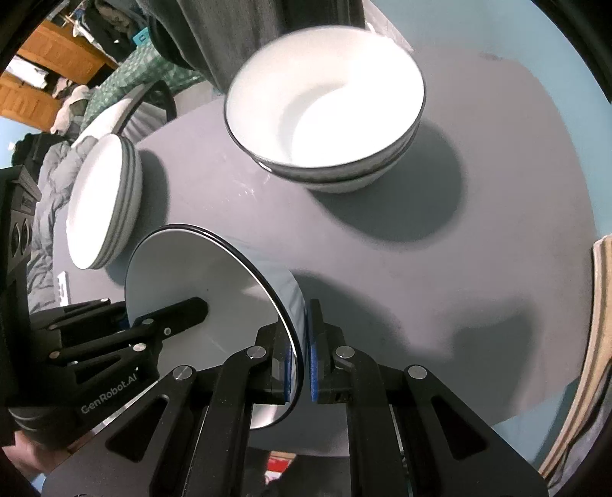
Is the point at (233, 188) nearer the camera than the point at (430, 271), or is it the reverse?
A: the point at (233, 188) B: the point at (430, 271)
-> B
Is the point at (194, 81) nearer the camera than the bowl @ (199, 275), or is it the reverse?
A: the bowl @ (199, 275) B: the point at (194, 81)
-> A
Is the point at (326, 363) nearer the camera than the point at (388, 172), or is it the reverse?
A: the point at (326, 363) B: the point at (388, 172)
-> A
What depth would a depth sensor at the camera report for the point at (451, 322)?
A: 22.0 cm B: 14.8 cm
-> B
